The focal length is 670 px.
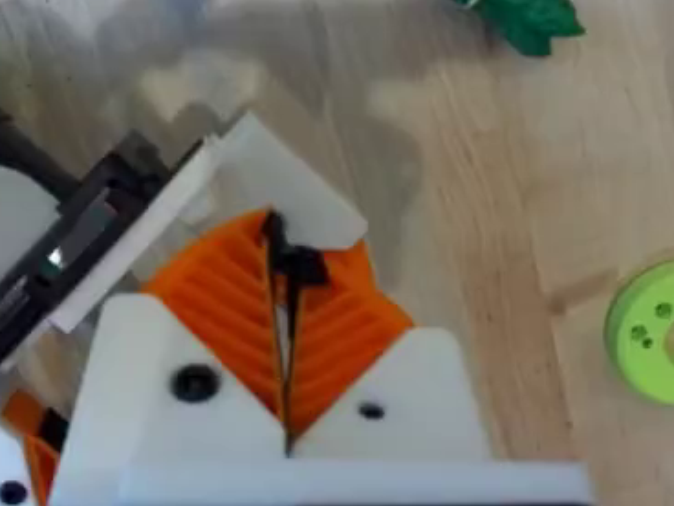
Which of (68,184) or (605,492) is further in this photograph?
(605,492)

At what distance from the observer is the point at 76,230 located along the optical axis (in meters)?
0.197

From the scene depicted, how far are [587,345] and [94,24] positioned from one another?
348mm

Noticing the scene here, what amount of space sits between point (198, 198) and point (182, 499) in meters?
0.107

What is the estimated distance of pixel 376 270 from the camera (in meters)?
0.407

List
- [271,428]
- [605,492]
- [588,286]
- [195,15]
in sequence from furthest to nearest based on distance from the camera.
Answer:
[605,492] → [588,286] → [195,15] → [271,428]

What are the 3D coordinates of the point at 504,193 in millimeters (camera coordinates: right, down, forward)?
(96, -35, 398)

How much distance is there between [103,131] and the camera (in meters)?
0.369

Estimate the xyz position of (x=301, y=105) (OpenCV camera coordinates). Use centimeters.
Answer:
(-2.0, -8.3, 37.3)

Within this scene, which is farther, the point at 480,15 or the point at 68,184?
the point at 480,15

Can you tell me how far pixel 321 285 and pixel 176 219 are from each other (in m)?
0.050

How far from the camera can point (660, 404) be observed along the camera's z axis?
0.450 metres

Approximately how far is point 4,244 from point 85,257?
0.023 meters

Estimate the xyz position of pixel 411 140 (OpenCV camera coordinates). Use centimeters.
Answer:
(4.2, -6.5, 38.4)

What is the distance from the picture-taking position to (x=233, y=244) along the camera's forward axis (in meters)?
0.176

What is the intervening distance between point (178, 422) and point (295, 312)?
5.3 centimetres

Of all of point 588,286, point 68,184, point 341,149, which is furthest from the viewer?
point 588,286

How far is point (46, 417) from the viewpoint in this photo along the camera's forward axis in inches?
9.57

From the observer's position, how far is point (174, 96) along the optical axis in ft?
1.199

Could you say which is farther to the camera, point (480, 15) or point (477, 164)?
point (477, 164)

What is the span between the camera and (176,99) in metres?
0.366

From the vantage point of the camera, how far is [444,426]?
142mm

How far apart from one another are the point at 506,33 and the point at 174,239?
23.8cm
